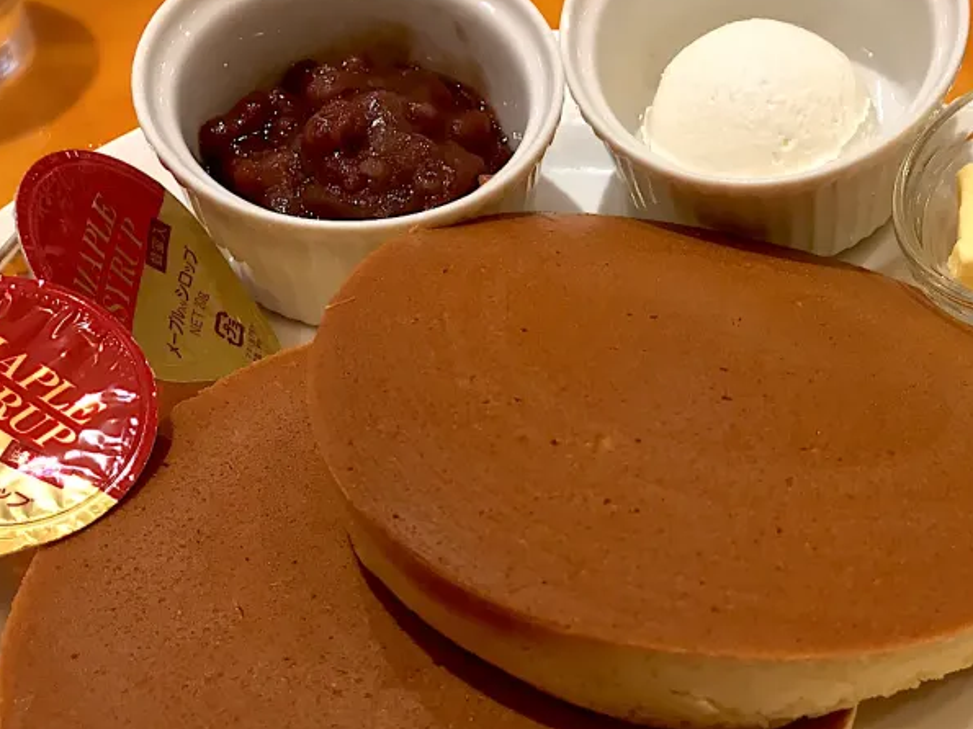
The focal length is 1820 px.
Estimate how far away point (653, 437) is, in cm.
28.0
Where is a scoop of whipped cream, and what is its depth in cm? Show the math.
Pixel: (756, 102)
Opposite edges: (643, 116), (865, 90)
Span in pixels = √((865 - 643)² + (116 - 90)²) = 224 px
Actual span ≈ 4.1 cm
Depth = focal length · actual span / span in pixels = 1820 · 4.1 / 224 = 33.3 cm
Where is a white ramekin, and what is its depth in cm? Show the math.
Pixel: (318, 20)
Opposite edges: (147, 134), (547, 26)
Span in pixels = √((547 - 147)² + (134 - 26)²) = 414 px
Actual span ≈ 7.8 cm
Depth = focal length · actual span / span in pixels = 1820 · 7.8 / 414 = 34.3 cm
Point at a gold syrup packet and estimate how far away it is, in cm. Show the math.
Pixel: (141, 265)
Opposite edges: (33, 167), (246, 363)
Span in pixels = √((246 - 33)² + (363 - 167)²) = 289 px
Actual span ≈ 5.1 cm
Depth = focal length · actual span / span in pixels = 1820 · 5.1 / 289 = 32.1 cm
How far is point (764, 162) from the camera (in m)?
0.333
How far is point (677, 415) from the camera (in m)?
0.283
